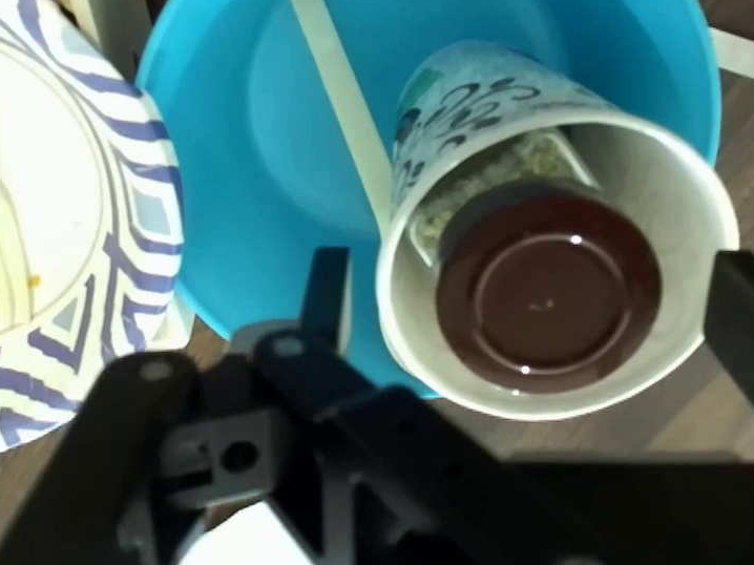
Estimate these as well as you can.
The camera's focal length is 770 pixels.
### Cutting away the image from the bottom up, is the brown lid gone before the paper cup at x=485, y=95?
yes

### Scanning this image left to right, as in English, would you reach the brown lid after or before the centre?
after

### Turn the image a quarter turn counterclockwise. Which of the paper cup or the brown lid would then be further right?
the brown lid

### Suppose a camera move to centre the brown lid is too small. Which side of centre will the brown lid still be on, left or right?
right

